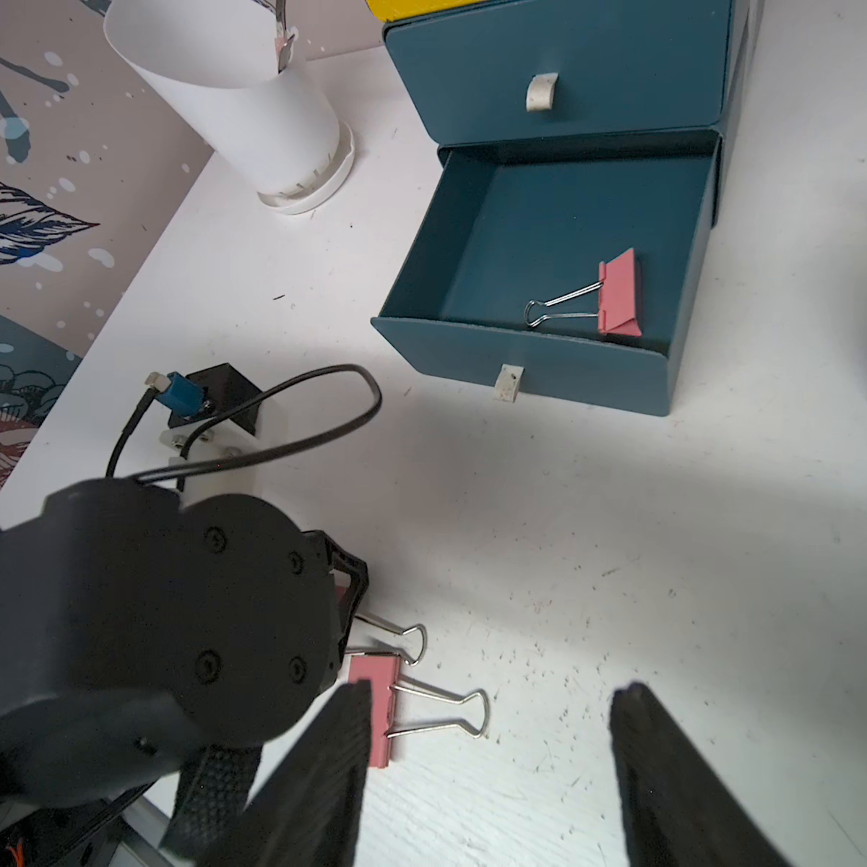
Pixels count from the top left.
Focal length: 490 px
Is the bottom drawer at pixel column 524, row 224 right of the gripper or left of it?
right
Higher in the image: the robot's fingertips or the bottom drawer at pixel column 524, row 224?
the bottom drawer at pixel column 524, row 224
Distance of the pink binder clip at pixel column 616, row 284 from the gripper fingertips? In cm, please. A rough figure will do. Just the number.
28
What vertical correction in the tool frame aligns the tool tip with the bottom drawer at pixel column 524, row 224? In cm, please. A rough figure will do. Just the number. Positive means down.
-5
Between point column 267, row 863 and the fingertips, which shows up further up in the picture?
the fingertips
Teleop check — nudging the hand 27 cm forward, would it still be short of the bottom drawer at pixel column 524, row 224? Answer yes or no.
yes
